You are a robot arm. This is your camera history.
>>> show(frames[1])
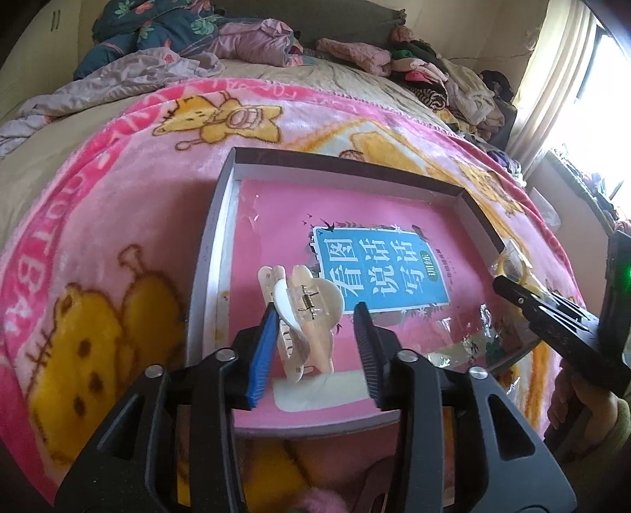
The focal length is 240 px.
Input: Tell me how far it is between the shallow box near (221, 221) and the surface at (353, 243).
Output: 0.113 metres.
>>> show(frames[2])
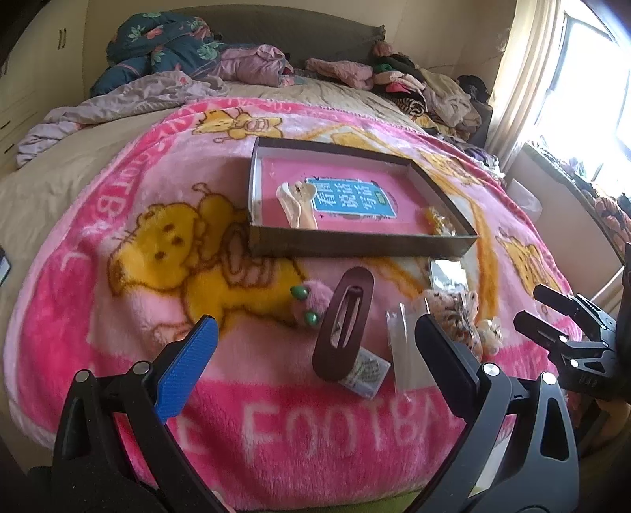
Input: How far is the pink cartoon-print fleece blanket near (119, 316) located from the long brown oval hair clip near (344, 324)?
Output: 0.194 metres.
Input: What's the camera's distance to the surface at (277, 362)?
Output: 0.177 metres.
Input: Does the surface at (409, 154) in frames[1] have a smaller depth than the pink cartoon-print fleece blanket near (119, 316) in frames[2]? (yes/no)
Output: No.
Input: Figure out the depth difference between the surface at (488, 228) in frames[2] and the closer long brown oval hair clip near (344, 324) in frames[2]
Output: 0.213 metres.
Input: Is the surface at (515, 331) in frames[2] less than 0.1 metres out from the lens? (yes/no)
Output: No.
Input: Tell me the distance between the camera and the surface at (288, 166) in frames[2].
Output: 0.375 metres.
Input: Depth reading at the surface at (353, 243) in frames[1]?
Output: 0.212 metres.
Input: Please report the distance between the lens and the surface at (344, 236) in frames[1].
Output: 0.216 metres.
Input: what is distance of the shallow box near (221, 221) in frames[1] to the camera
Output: 0.181 metres.
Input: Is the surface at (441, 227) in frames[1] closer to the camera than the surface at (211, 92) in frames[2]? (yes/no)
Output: Yes.
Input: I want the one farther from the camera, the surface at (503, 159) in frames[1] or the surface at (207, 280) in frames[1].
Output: The surface at (503, 159) in frames[1].
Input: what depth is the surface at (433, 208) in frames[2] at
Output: 0.346 metres.
